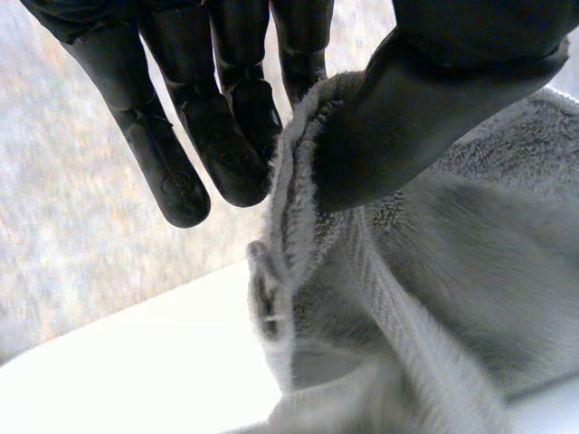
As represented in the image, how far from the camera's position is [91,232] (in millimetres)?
596

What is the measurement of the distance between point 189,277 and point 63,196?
0.816 feet

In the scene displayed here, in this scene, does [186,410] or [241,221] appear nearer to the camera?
[186,410]

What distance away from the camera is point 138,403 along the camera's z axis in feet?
1.193

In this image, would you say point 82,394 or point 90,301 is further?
point 90,301

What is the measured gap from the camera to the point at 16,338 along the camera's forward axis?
572 millimetres

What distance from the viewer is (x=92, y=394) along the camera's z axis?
1.319 ft

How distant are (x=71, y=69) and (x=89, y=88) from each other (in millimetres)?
37

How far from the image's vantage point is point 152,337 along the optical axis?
49.5 cm

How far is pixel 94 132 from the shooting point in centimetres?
58.1

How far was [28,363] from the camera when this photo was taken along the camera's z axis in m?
0.533

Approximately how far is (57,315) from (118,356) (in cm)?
20.2

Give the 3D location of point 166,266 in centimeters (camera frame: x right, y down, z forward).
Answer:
(-22.7, 8.4, 64.6)

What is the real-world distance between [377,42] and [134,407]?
0.776m

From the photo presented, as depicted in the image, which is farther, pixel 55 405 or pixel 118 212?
pixel 118 212

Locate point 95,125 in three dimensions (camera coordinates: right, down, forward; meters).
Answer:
(-0.321, -0.156, 0.581)

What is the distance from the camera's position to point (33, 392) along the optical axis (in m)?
0.446

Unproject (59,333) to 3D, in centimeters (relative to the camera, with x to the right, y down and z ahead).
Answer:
(-39.0, 19.1, 59.4)

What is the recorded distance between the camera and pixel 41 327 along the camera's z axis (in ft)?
1.914

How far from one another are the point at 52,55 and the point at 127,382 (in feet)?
1.647

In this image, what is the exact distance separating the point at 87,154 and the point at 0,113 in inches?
4.98
